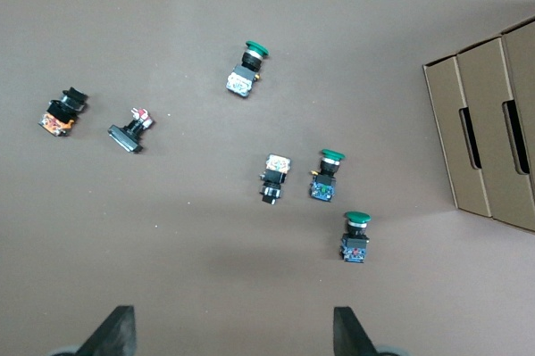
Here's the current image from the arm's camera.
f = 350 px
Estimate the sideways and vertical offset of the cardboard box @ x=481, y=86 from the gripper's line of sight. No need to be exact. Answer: Move 30 centimeters to the right and 15 centimeters up.
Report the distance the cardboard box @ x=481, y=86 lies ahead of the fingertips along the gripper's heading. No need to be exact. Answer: It's 28 centimeters.
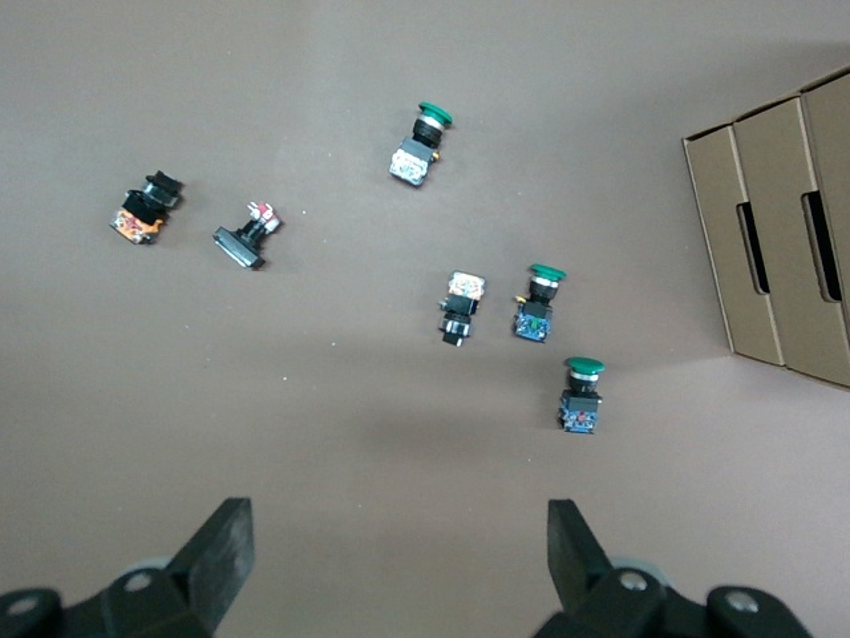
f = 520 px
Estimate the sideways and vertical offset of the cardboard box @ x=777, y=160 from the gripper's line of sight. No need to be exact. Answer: Move 30 centimeters to the right and 16 centimeters up.
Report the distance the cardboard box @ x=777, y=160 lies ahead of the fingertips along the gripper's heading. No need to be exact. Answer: It's 27 centimeters.
